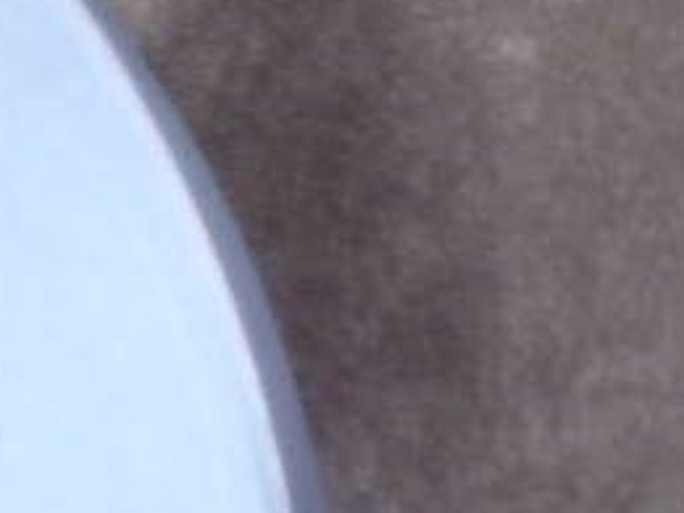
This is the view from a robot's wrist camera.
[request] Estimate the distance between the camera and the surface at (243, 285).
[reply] 4.9 inches.
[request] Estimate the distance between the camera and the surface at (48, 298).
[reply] 6.7 inches.
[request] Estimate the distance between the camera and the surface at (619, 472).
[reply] 8.5 inches.
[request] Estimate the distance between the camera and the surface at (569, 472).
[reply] 8.7 inches.
